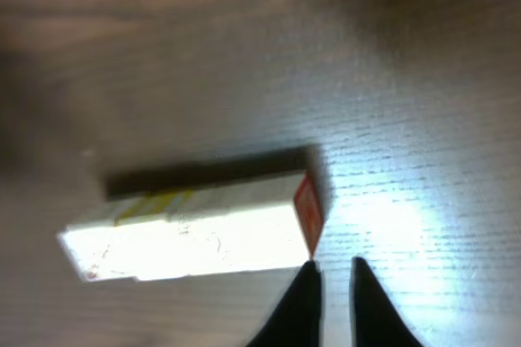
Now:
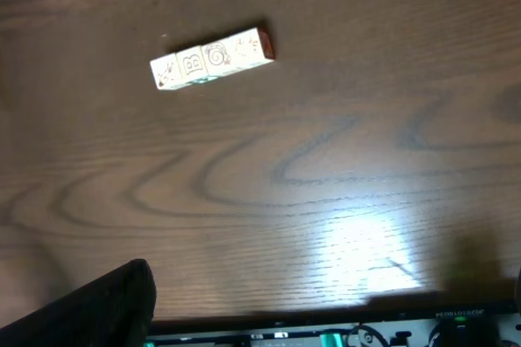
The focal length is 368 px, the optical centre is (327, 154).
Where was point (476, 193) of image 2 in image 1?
out of view
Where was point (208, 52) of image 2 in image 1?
[185, 236]
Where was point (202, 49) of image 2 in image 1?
[171, 229]
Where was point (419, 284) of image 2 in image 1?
out of view
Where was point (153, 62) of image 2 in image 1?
[68, 235]
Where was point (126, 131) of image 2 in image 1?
[49, 293]
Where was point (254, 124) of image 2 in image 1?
hidden
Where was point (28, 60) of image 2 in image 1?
out of view
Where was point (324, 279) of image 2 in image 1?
out of view
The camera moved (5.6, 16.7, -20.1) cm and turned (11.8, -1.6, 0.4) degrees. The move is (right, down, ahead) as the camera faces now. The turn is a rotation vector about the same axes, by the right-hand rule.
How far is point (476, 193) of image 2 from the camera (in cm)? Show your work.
In image 1: out of view, so can't triangulate
Depth by eye ≈ 34.8 cm
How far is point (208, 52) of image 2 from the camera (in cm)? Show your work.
In image 1: (185, 236)
Lens distortion: small
With the camera's turn undone = (185, 236) rotated by (-11.8, 1.6, -0.4) degrees = (188, 320)
Disparity in y = 320 - 52 = 268 px
Pixels from centre = 320 - 154 = 166 px
Depth = (focal length * move down - pixels from centre * move ahead) / disparity = (368 * 16.7 - 166 * (-20.1)) / 268 = (6145.6 - (-3336.6)) / 268 = 9482.2 / 268 = 35.4 cm
